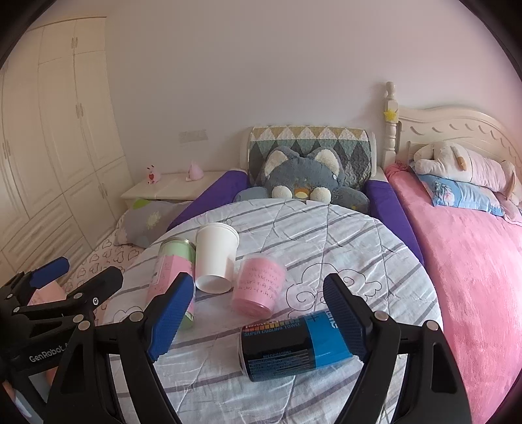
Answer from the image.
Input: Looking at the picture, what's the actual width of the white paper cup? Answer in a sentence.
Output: A gripper closing on the white paper cup needs an opening of about 5.7 centimetres.
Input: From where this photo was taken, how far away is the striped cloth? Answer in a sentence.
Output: Relative to the camera, the striped cloth sits at a depth of 35.8 centimetres.
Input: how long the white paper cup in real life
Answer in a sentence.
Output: Measured along its longest side, the white paper cup is about 11.0 centimetres.
